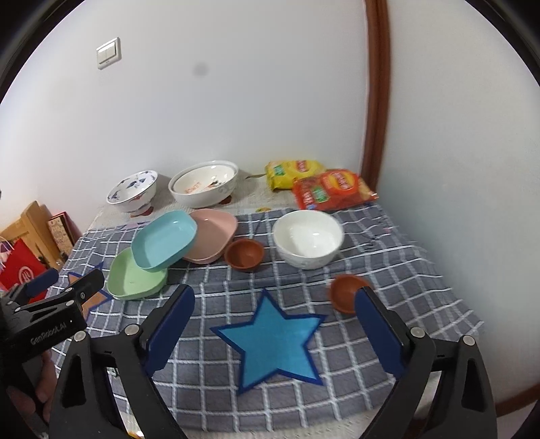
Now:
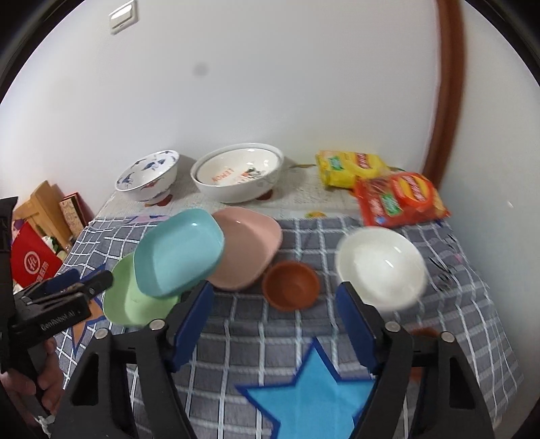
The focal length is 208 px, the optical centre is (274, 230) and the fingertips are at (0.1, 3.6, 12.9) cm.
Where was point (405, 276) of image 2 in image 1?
[327, 241]
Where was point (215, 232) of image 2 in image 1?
[190, 224]
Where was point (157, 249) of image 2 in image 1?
[147, 243]
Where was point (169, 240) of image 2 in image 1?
[156, 235]
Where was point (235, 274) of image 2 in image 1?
[204, 252]
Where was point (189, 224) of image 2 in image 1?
[171, 222]
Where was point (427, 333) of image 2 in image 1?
[351, 277]
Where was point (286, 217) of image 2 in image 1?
[241, 213]
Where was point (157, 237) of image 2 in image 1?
[147, 235]
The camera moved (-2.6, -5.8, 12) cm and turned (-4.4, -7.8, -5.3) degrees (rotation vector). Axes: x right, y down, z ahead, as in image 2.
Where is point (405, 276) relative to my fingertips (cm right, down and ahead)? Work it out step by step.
In image 1: (327, 241)
Lens distortion: too large to triangulate
Depth by eye: about 23.2 cm
Right of the camera: about 17.4 cm
Down from the camera: about 6.1 cm
From the fingertips = (right, down, depth) - fingertips = (17.4, 6.1, 23.2) - (0.1, 3.6, 12.9) = (17.3, 2.5, 10.3) cm
Between the fingers? no
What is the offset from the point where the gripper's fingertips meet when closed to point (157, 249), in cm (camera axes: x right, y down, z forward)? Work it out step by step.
In image 1: (147, 243)
Lens distortion: too large to triangulate
Depth by eye: about 30.0 cm
Right of the camera: about -19.0 cm
Down from the camera: about 3.2 cm
From the fingertips = (right, down, depth) - fingertips = (-19.0, 3.2, 30.0) - (0.1, 3.6, 12.9) = (-19.1, -0.4, 17.1) cm
Between the fingers? no
